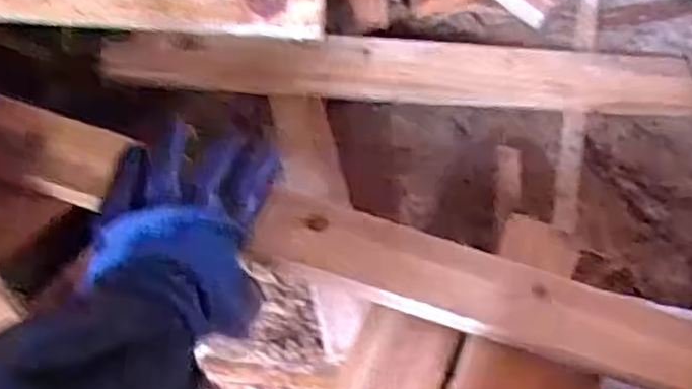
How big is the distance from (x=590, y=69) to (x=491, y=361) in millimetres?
288

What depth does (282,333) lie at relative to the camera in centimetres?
51.7

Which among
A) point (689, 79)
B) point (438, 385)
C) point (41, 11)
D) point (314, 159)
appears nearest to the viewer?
point (41, 11)

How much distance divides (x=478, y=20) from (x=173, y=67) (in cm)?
29.1

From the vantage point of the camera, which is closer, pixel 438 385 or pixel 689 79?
pixel 438 385

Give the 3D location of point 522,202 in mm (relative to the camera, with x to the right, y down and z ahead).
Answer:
(140, 6, 580)

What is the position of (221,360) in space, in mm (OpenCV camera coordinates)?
(-87, 116, 510)

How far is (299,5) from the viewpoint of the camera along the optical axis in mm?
421

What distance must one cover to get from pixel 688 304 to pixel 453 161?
0.211 meters

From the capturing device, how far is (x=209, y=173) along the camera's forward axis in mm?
458

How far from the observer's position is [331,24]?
0.666 m

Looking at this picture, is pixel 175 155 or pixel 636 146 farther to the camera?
pixel 636 146

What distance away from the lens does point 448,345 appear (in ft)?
1.580

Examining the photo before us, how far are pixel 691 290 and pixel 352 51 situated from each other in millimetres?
326

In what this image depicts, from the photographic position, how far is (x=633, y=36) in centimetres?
68.7

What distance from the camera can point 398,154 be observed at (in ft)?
2.012

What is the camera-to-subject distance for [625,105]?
634 millimetres

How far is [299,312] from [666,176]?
32.7 centimetres

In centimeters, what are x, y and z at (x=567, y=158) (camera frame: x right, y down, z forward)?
(18.6, -3.0, 61.2)

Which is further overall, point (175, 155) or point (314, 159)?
point (314, 159)

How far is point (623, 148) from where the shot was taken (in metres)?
0.622

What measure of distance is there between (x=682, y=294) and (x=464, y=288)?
193 millimetres

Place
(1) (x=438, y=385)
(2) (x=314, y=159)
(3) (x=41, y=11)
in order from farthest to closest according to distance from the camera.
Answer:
(2) (x=314, y=159)
(1) (x=438, y=385)
(3) (x=41, y=11)
